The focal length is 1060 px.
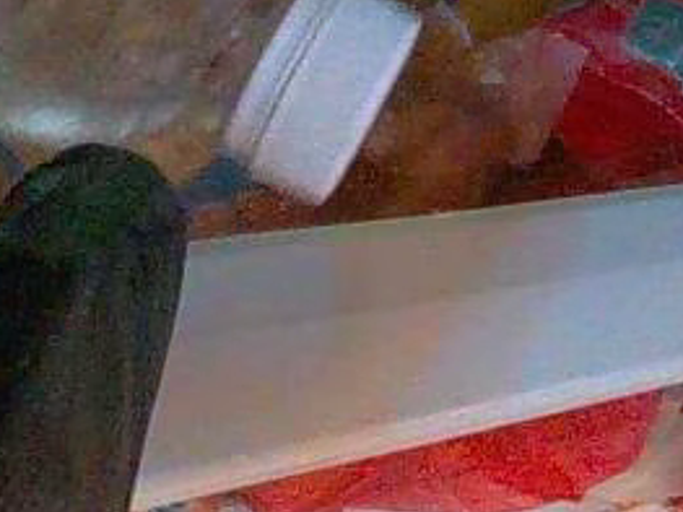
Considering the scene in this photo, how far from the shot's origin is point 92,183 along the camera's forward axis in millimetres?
94

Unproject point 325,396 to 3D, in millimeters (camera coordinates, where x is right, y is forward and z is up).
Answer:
(-2, 145, -18)

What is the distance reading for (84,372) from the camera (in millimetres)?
79

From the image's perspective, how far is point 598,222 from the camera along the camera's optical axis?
17.2cm

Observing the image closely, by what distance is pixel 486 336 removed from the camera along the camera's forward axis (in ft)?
0.516

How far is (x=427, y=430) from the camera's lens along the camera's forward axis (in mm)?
150

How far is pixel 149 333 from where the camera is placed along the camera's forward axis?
0.318 ft

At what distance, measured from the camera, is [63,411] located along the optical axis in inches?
2.96

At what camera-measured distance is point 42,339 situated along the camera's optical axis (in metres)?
0.072

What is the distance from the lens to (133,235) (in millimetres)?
89
